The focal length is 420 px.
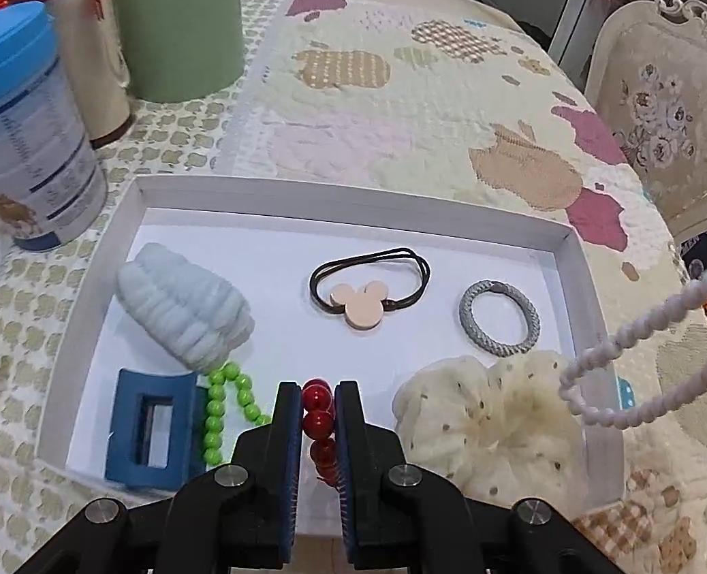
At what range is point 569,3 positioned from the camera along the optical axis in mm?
1495

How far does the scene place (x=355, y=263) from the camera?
0.945 feet

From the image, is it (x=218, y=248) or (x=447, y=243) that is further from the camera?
(x=447, y=243)

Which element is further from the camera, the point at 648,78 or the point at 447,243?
the point at 648,78

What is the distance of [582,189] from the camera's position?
37.5 centimetres

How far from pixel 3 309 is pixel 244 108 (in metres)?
0.283

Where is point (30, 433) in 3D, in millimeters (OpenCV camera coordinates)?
(-201, 94, 194)

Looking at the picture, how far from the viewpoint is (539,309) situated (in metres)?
0.290

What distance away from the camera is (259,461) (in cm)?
8.7

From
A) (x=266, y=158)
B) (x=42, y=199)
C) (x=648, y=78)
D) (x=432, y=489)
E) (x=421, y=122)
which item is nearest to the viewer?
(x=432, y=489)

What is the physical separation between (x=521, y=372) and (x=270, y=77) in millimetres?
375

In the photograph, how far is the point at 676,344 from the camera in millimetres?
293

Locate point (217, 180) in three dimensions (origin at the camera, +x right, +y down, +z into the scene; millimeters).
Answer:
(-94, -75, 276)

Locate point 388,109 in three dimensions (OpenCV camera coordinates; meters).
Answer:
(0.037, -0.177, 0.392)

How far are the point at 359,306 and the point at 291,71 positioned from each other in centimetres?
29.9

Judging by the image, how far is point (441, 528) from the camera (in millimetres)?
65

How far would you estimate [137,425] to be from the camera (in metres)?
0.190

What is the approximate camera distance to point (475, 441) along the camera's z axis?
0.205m

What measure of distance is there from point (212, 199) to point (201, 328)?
11.7 cm

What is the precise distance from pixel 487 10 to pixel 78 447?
0.866m

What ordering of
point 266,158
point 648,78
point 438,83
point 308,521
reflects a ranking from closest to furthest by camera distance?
point 308,521 < point 266,158 < point 438,83 < point 648,78

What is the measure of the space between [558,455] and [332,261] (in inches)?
7.52

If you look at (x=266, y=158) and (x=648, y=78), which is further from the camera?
(x=648, y=78)
